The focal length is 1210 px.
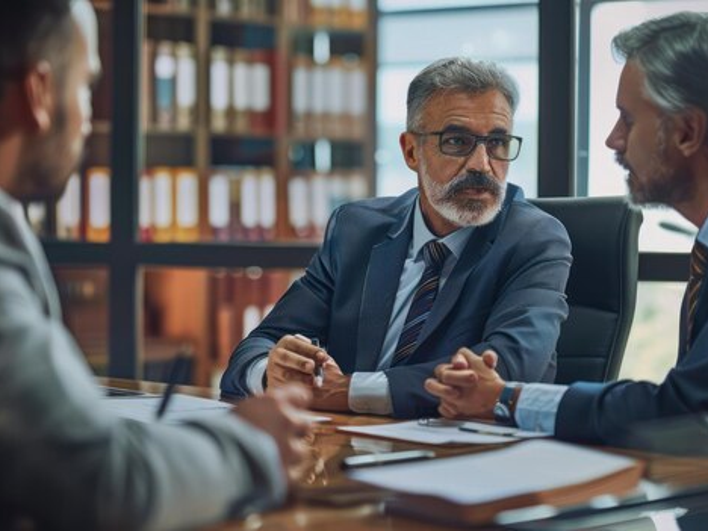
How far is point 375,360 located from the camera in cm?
271

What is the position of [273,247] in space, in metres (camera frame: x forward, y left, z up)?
(4.55, 0.30, 0.07)

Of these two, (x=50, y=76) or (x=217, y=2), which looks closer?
(x=50, y=76)

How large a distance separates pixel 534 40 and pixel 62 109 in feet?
9.55

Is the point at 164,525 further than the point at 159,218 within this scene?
No

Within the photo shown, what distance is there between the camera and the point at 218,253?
15.1 ft

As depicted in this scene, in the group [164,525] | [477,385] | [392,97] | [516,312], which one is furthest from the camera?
[392,97]

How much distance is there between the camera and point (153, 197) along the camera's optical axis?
5255mm

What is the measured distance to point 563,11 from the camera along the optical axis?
3.86m

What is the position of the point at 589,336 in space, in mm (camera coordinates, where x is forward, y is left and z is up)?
(2672, -519, -157)

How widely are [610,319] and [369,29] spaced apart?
351 cm

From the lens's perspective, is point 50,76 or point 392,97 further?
point 392,97

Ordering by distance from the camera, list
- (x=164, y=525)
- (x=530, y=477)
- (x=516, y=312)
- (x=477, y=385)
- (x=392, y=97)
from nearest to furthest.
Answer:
(x=164, y=525) < (x=530, y=477) < (x=477, y=385) < (x=516, y=312) < (x=392, y=97)

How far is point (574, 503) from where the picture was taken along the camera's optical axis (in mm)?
1389

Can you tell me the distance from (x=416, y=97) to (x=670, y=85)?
0.83m

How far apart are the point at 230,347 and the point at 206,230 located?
0.83 meters

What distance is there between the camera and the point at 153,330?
594 cm

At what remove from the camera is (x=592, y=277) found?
270 centimetres

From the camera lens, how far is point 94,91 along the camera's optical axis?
17.7 ft

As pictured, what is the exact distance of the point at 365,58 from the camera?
229 inches

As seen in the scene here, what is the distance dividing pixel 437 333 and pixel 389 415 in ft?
1.44

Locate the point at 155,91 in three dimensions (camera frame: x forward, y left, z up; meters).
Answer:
(5.31, 0.87, 0.76)

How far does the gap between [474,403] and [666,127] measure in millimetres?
656
